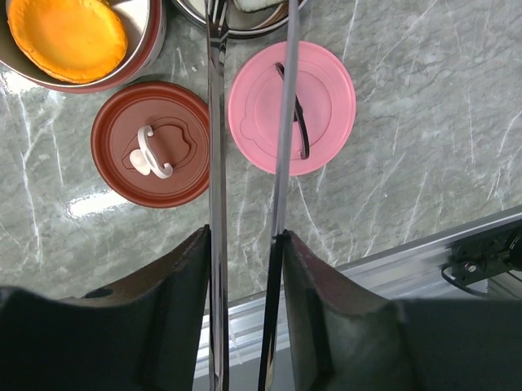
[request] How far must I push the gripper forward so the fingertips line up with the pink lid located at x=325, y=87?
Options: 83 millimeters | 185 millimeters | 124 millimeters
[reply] 185 millimeters
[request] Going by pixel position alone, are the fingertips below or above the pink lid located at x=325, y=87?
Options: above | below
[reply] below
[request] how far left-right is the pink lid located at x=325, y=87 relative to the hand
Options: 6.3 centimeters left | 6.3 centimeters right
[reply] 6.3 centimeters right
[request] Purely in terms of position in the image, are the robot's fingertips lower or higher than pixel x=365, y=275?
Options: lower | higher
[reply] higher
